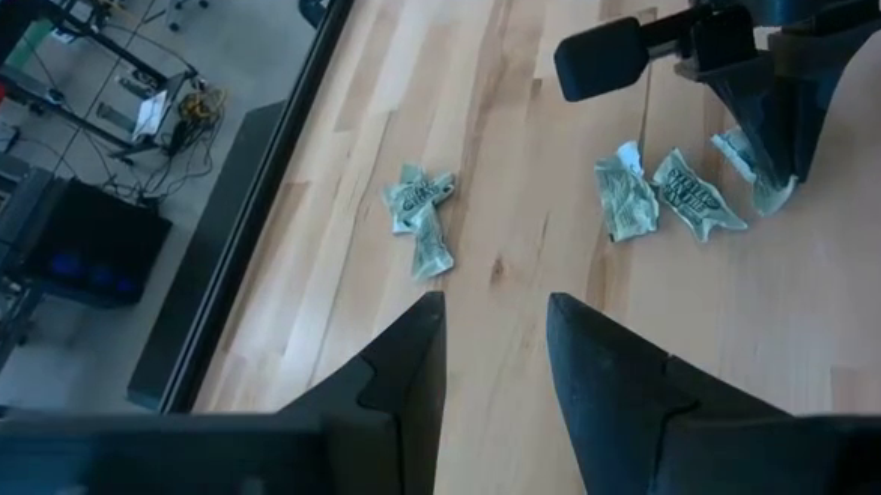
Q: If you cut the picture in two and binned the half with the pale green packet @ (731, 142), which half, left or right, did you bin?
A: right
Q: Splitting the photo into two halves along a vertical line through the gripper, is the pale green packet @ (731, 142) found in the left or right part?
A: right
